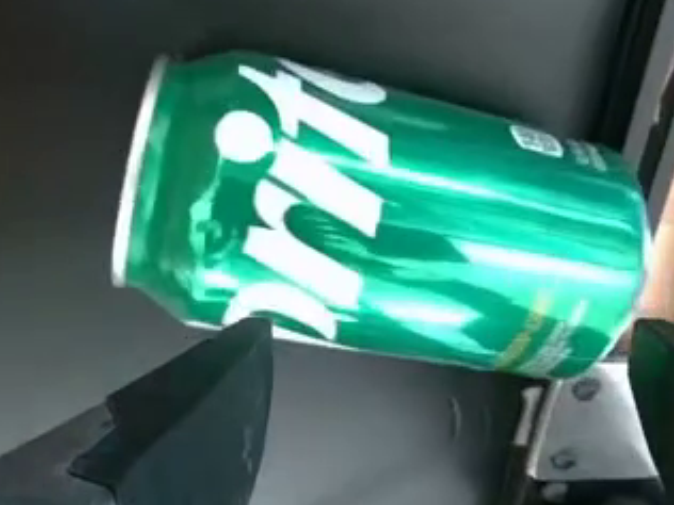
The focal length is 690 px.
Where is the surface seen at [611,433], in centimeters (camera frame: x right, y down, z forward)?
(9.3, 6.1, 23.2)

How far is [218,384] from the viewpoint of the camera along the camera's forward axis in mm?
83

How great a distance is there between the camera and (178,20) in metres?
0.179

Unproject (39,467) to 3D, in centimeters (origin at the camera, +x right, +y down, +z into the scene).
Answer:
(-2.6, 1.9, 6.4)

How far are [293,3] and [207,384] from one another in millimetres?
127

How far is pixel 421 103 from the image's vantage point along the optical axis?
170 millimetres

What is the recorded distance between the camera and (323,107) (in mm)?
156

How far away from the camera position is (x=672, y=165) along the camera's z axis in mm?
200

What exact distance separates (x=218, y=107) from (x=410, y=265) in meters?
0.054

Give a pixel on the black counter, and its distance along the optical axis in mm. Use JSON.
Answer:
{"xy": [13, 99], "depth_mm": 183}

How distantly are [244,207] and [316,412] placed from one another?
10.9cm

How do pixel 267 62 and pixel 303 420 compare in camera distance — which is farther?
pixel 303 420

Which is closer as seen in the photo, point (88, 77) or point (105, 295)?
point (88, 77)

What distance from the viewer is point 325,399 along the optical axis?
0.775 ft

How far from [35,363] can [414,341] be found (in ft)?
0.397

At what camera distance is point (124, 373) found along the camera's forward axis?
222mm

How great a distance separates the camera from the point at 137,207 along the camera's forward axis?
0.156 metres

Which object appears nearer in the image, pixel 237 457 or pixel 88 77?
pixel 237 457
